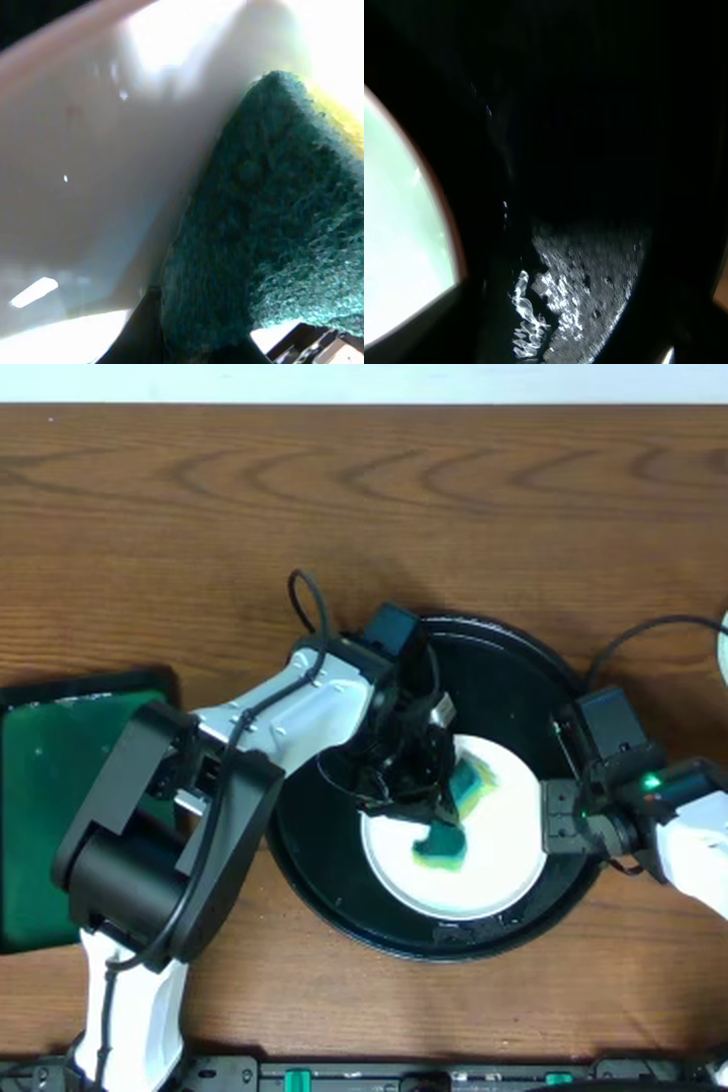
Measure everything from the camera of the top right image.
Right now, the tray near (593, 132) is 5 centimetres from the gripper tips.
